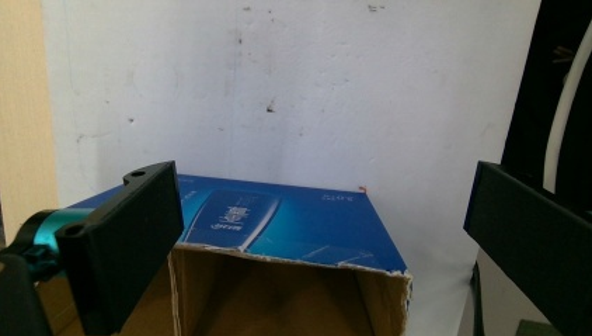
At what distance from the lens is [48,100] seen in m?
0.349

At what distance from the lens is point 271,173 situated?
345 millimetres

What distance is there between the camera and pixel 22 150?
1.211 ft

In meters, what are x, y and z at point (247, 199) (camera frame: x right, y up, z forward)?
(-0.045, -0.030, 0.281)

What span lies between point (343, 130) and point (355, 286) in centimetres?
16.8

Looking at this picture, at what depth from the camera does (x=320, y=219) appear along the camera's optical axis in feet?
0.827

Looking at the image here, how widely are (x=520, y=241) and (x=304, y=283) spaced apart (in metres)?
0.267

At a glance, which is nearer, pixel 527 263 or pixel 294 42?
pixel 527 263

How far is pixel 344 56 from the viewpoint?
1.036 feet

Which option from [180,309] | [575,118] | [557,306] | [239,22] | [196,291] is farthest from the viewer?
[575,118]

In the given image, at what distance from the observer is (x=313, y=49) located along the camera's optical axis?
315mm

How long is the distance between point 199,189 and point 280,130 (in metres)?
0.105

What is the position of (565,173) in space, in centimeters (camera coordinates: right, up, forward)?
(34.8, -0.7, 39.1)

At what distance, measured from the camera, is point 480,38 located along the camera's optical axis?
1.010 feet

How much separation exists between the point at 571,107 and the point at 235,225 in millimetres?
427

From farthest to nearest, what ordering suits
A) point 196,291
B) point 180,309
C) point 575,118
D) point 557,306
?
point 575,118 → point 196,291 → point 180,309 → point 557,306

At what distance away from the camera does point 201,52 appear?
0.319 meters

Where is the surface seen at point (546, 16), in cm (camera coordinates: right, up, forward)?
(30.0, 18.1, 36.2)

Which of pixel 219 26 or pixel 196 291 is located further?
pixel 219 26

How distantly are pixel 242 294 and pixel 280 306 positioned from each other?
0.039 meters

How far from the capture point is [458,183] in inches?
13.42

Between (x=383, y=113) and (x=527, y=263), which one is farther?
(x=383, y=113)

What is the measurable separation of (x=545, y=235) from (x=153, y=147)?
13.86 inches
